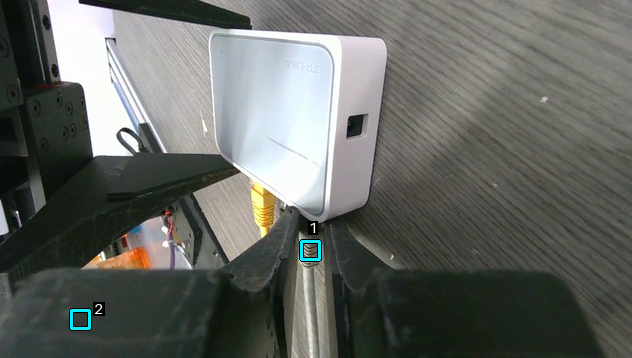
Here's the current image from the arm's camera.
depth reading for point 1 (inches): 5.5
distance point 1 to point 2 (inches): 4.4
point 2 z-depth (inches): 1.2
